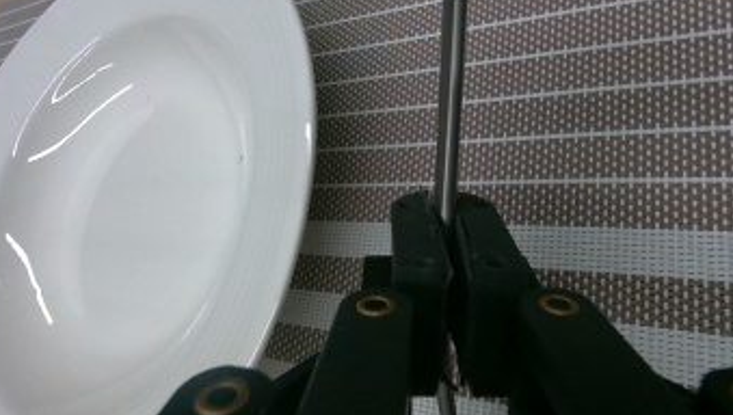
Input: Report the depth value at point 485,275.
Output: 73 millimeters
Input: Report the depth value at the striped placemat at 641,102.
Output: 115 millimeters
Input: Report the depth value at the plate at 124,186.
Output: 203 millimeters
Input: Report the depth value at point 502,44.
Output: 138 millimeters
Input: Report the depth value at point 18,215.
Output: 219 millimeters
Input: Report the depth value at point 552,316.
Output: 66 millimeters
